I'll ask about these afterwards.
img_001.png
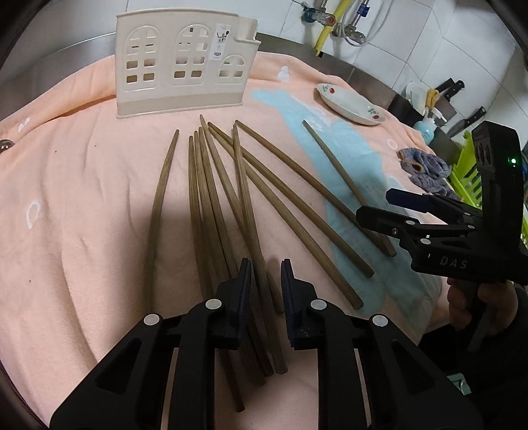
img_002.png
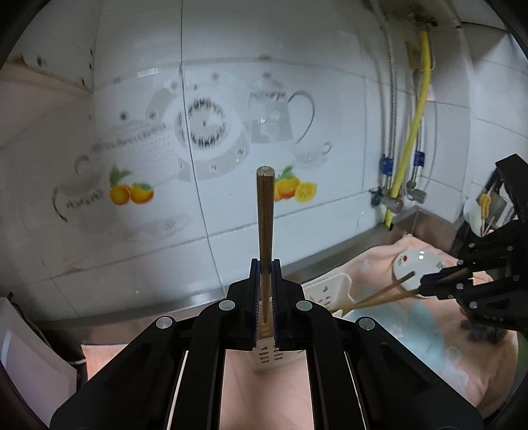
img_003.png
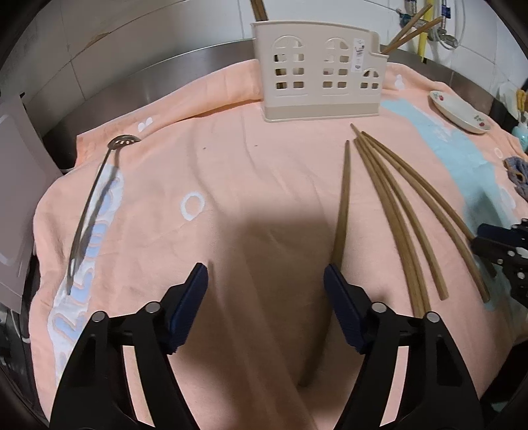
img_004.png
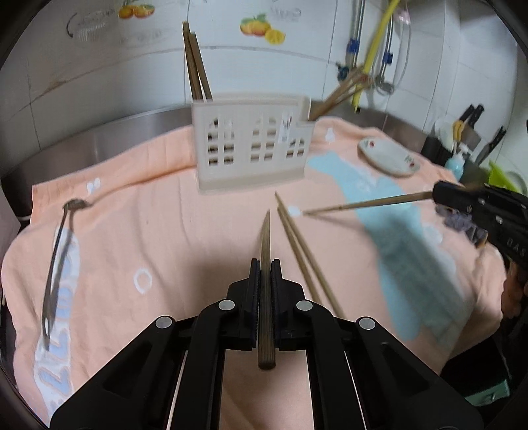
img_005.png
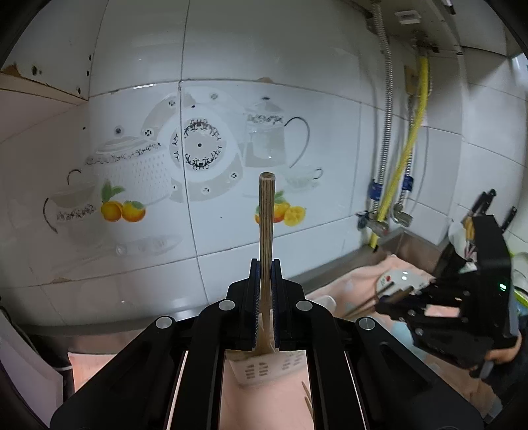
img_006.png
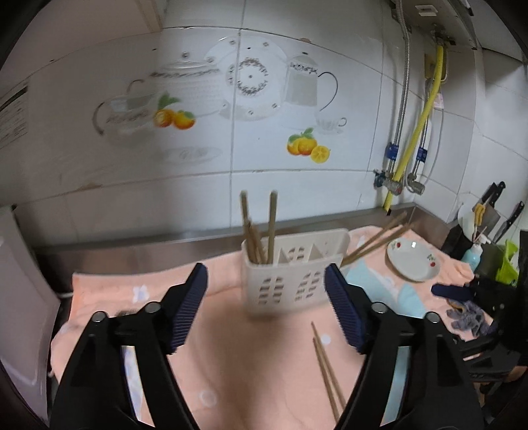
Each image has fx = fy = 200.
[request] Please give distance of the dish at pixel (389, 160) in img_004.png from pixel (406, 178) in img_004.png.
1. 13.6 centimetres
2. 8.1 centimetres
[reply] 2.
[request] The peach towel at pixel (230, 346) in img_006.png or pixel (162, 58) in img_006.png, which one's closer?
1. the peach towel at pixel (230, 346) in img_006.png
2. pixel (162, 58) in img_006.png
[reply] 2.
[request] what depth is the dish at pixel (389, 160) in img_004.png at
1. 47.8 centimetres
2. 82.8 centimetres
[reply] 1.
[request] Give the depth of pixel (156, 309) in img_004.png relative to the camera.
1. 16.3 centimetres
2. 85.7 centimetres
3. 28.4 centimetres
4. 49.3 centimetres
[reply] 1.
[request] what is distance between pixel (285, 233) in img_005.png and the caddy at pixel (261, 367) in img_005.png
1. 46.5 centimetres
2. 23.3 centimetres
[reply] 2.
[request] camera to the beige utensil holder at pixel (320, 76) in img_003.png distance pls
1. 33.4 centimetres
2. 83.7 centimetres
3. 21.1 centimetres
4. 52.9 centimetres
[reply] 3.
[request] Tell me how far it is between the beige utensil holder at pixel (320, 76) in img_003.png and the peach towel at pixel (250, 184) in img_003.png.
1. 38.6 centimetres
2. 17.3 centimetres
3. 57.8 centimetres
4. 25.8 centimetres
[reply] 2.
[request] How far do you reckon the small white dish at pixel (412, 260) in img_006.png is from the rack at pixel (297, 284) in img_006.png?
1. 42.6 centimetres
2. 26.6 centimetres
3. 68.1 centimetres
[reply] 1.
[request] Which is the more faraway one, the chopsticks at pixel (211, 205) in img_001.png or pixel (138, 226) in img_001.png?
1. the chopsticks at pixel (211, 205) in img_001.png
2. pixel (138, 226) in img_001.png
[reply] 1.
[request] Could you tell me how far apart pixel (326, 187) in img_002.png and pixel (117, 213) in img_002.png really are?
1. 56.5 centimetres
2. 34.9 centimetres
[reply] 2.
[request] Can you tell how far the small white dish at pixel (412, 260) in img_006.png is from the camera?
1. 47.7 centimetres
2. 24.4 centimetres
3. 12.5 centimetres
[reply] 1.
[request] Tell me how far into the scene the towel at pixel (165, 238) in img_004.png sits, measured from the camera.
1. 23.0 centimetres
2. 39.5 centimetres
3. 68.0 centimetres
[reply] 1.
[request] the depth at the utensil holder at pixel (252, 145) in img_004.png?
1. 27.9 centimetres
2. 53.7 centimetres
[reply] 1.
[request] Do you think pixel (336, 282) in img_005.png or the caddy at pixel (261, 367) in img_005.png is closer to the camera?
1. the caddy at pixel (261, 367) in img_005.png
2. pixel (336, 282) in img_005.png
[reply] 1.
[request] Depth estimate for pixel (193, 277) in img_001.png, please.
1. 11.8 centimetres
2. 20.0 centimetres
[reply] 1.
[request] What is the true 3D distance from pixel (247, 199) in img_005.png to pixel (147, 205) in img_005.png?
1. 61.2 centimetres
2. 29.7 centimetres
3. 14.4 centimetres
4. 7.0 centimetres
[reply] 3.
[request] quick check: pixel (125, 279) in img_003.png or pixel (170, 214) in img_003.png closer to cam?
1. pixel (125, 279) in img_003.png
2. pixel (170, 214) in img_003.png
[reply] 1.
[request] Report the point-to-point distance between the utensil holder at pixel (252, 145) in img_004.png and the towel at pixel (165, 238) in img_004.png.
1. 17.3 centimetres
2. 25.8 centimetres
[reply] 1.
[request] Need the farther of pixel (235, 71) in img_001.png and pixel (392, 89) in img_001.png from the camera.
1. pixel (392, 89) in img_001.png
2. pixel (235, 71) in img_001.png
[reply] 1.
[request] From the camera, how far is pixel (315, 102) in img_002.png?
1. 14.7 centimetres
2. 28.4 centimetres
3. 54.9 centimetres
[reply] 2.
